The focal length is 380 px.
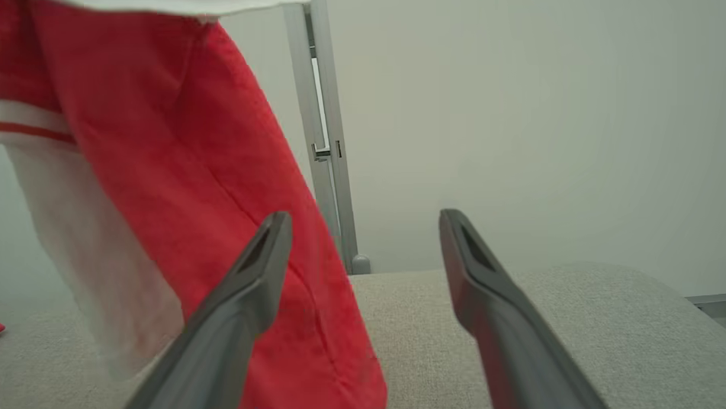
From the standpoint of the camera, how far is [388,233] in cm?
74.6

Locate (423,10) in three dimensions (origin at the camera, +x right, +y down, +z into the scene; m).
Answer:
(0.100, -0.318, 0.600)

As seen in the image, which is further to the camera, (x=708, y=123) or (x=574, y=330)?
(x=708, y=123)

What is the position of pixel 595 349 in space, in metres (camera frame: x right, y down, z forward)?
(0.202, 0.126, 0.330)

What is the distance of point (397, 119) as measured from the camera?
26.32 inches

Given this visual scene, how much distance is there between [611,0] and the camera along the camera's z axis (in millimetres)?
546

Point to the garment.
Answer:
(169, 148)

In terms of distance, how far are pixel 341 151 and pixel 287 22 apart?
23.9 centimetres

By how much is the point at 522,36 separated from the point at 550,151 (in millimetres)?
197

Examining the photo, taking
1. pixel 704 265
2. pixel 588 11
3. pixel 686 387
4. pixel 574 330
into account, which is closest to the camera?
pixel 686 387

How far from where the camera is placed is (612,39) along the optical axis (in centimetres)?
56.3

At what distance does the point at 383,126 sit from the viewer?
0.676 m

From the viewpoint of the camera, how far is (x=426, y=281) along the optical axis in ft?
1.530

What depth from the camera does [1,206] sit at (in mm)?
710

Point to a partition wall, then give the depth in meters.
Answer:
(550,110), 0.618 meters

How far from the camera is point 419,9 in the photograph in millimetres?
601

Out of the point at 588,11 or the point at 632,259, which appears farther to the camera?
the point at 632,259

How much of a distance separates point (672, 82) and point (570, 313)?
449mm

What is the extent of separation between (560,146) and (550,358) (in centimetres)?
65.7
